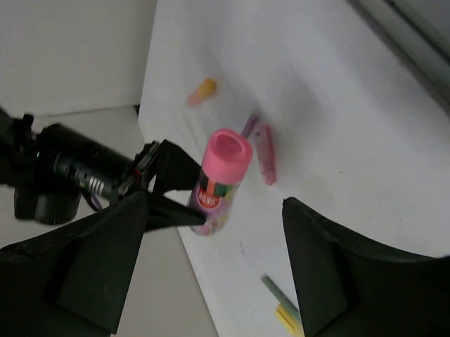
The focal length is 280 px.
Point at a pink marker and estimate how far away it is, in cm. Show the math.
Pixel: (263, 136)
Edges: (261, 125), (270, 184)
Size in pixels = sqrt((270 - 261)^2 + (184 - 125)^2) = 60 px
True size ≈ 8.3 cm
Distance from the camera = focal length * true size / size in pixels = 280 * 8.3 / 60 = 38.7 cm
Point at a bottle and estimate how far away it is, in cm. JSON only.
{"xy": [228, 152], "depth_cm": 23.7}
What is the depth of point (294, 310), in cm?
41.1
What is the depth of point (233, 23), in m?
0.40
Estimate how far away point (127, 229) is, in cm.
12.2
